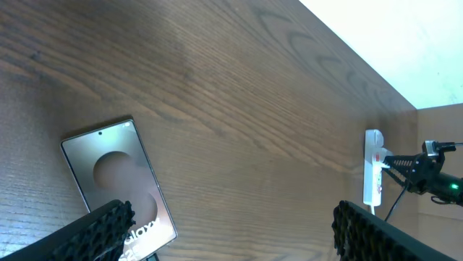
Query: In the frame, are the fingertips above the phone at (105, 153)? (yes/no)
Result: No.
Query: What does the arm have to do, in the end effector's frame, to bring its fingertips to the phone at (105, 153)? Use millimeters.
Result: left by 146 / down by 68 / forward by 157
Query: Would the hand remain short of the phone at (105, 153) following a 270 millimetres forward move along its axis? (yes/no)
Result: No.
